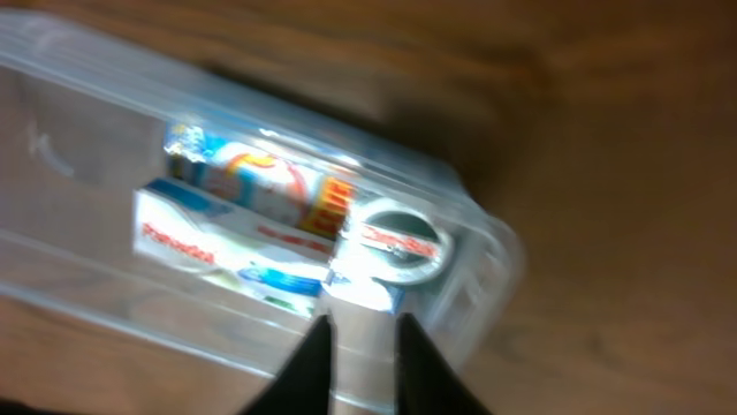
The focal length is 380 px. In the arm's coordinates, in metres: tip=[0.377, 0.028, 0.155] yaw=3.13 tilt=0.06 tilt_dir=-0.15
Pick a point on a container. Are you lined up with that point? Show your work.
Container: pixel (96, 93)
Spot straight below the gripper: (381, 164)
Offset right in the picture ≈ -0.192 m
Offset up in the picture ≈ 0.037 m
Picture right, in the arm's axes = (cos(yaw), sin(yaw)) = (cos(3.13), sin(3.13)) = (-1.000, 0.012)
Picture up, in the arm's axes = (-sin(yaw), cos(yaw)) = (-0.012, -1.000)
Move = offset right · picture right + offset up · picture up = -0.192 · (-1.000, 0.012) + 0.037 · (-0.012, -1.000) = (0.192, -0.039) m
Goal = tip + move = (0.377, 0.028) + (0.192, -0.039) = (0.569, -0.011) m
Distance to move = √(0.192² + (-0.039)²) = 0.196 m
Lined up (within 0.02 m)? 0.196 ≥ 0.02, so no
